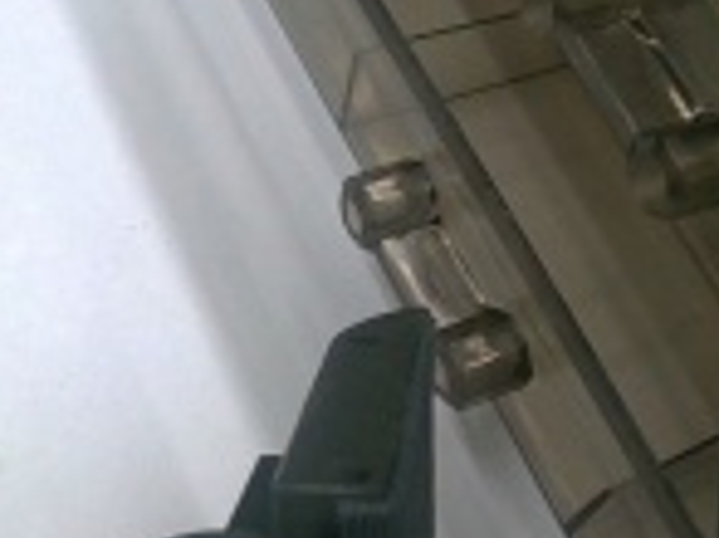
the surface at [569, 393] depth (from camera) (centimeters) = 13
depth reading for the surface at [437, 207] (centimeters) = 15
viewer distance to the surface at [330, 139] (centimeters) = 17
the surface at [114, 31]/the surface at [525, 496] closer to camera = surface at [525, 496]
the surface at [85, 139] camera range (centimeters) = 17
